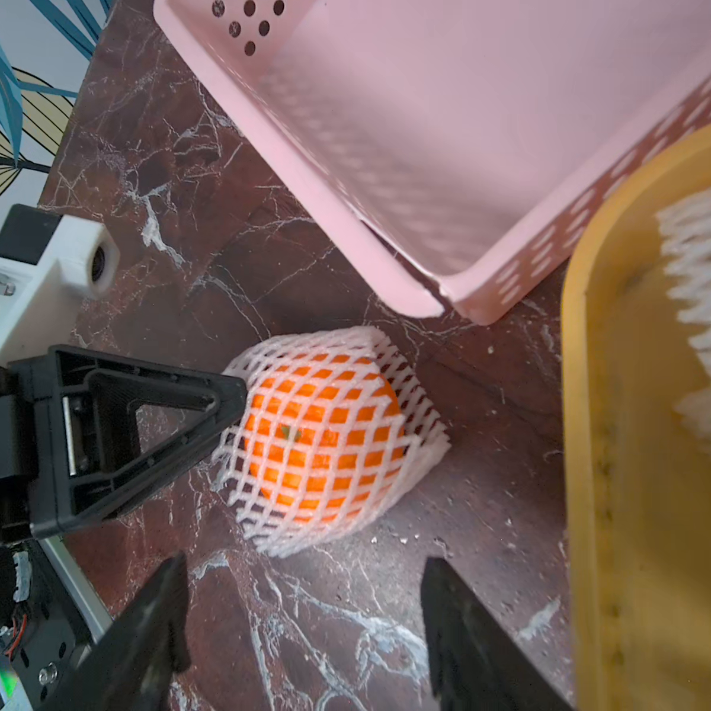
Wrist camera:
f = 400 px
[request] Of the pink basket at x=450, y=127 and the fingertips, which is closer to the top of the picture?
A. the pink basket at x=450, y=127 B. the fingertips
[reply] A
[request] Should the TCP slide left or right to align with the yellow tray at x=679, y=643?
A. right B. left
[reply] A
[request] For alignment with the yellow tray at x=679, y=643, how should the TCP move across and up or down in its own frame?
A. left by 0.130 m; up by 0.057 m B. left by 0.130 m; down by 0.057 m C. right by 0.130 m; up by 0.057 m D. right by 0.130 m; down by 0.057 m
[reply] D
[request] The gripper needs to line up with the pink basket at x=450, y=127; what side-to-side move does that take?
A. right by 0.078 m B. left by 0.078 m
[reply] A
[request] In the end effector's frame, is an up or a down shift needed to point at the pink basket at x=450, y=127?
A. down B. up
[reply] B
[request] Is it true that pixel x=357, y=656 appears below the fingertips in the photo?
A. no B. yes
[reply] B
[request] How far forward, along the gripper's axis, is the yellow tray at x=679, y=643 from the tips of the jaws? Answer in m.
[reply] 0.019 m
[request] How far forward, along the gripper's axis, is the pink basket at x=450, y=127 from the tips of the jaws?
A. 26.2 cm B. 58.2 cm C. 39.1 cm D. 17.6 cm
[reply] D
